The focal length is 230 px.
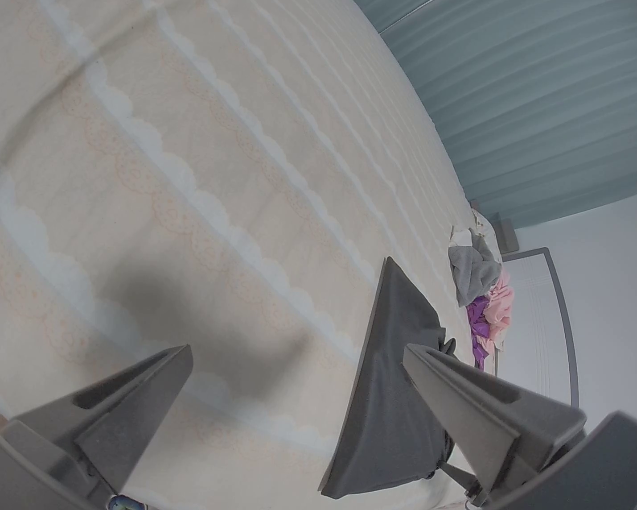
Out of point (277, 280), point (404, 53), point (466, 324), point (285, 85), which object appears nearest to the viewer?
point (277, 280)

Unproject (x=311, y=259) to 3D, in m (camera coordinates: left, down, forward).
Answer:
(0.005, 0.004, 0.177)

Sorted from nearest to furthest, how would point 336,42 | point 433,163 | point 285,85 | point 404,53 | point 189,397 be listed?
point 189,397 < point 285,85 < point 336,42 < point 433,163 < point 404,53

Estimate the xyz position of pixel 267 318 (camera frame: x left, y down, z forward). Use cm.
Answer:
(3.1, 3.9, 13.8)

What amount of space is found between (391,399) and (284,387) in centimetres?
12.6

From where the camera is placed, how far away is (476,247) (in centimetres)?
59.6

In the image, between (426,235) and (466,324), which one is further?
(466,324)

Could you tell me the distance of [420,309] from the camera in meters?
0.28

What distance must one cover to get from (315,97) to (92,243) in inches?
9.95

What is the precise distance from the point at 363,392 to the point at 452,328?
0.36 meters

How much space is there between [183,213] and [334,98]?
0.831ft

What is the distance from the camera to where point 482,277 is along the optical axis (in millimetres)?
519

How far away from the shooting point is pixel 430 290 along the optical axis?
36.8 centimetres

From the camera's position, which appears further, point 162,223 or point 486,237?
point 486,237

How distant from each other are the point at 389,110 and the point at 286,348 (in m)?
0.50

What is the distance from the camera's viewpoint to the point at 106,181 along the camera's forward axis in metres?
0.08

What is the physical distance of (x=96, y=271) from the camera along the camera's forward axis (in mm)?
74

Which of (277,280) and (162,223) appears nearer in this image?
(162,223)

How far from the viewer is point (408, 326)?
253 mm

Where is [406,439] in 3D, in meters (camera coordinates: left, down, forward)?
(-0.101, 0.205, 0.212)

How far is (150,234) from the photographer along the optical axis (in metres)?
0.10

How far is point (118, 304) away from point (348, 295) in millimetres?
167

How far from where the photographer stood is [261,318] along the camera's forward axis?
13.5 cm
